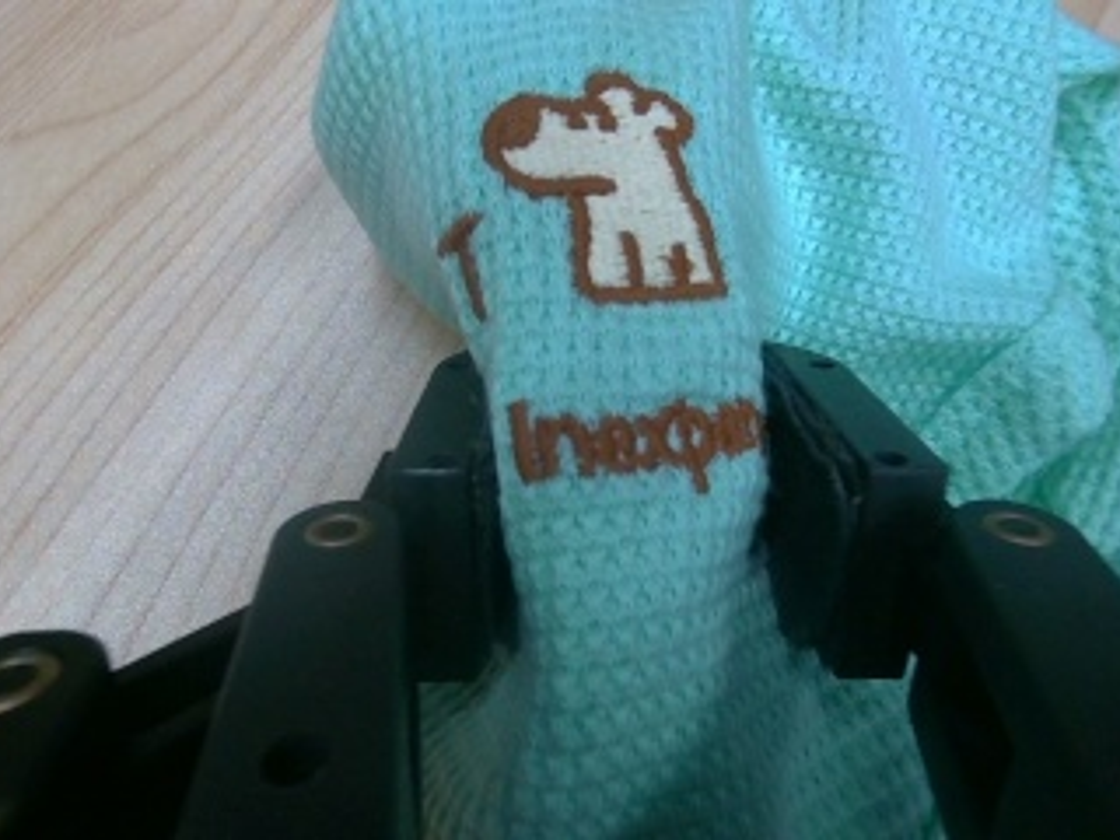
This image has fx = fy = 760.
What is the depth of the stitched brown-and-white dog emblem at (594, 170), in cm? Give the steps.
True size ≈ 2.1 cm
Edge pixels: (580, 99), (621, 298)
Apparent size = √((621 − 580)² + (298 − 99)²) = 203 px
Depth = focal length × true size / apparent size = 760 × 2.1 / 203 = 7.9 cm
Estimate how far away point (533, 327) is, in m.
0.068
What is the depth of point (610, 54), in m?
0.078
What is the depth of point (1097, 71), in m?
0.101
